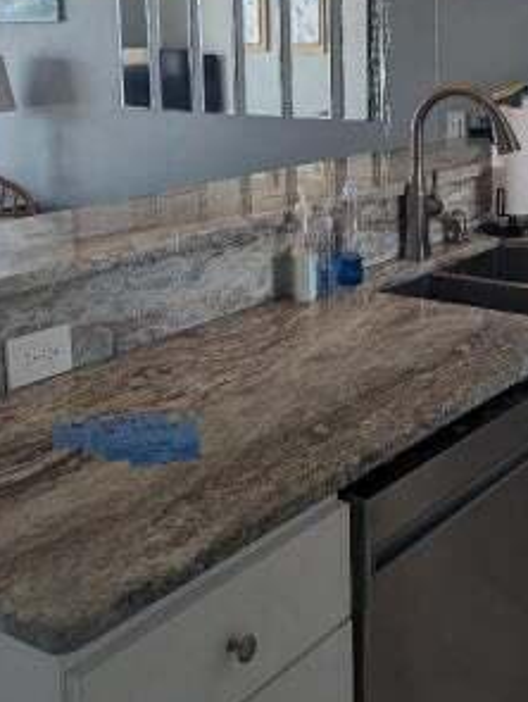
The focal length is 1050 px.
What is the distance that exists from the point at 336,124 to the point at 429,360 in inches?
113

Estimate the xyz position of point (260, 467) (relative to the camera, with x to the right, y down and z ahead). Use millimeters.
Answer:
(-2, 143, 1369)

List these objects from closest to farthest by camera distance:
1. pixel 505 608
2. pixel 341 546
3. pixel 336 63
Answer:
pixel 341 546 → pixel 505 608 → pixel 336 63

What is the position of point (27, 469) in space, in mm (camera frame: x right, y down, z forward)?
(-297, 145, 1407)

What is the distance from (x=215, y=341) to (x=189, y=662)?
2.61 feet

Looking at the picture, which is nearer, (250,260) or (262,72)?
(250,260)

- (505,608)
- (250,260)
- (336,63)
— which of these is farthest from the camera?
(336,63)

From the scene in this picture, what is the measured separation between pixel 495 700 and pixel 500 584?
0.64 feet

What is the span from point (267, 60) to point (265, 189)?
245 cm

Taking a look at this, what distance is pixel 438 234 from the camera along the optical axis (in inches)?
100

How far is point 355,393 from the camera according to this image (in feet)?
5.32

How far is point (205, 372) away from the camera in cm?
174

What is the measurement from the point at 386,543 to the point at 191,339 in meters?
0.60

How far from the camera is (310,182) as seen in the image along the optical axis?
8.02 feet

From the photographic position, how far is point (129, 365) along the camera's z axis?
1795 mm

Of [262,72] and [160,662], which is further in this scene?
[262,72]

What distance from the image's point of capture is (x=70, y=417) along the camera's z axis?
5.18 ft

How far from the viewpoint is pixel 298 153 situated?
4.65 meters

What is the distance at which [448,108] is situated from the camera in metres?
3.91

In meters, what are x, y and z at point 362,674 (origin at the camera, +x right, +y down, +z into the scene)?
(0.13, 0.42, 1.47)

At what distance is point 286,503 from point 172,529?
5.6 inches

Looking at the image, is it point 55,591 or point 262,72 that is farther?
point 262,72

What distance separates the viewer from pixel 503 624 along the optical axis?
70.2 inches
